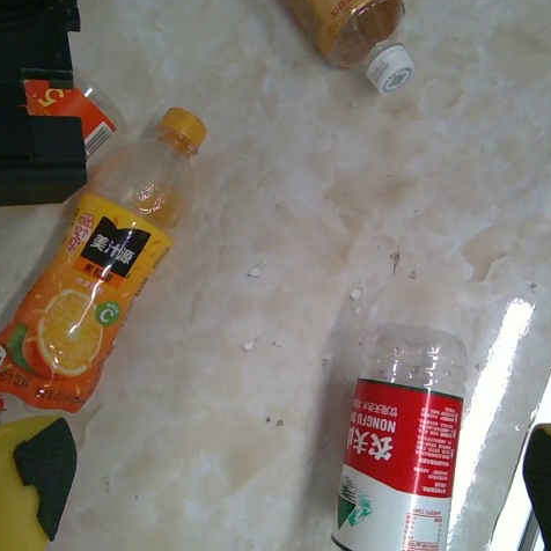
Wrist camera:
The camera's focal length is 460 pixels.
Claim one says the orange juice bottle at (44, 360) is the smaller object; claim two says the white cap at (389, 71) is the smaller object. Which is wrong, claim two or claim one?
claim one

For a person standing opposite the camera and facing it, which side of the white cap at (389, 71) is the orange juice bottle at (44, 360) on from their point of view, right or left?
right

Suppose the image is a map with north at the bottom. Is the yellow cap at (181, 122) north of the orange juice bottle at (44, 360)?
no

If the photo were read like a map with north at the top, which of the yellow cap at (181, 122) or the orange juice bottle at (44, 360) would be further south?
the orange juice bottle

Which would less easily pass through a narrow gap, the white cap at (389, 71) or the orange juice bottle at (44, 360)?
the orange juice bottle

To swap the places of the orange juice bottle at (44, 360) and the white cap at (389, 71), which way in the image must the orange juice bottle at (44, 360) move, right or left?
right

